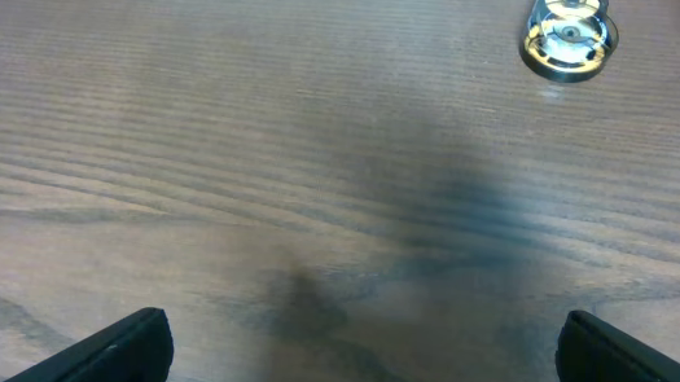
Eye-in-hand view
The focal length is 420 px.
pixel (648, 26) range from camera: 22.6 cm
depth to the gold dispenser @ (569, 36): 21.4 cm
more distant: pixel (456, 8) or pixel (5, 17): pixel (5, 17)
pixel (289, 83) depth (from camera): 23.7 cm
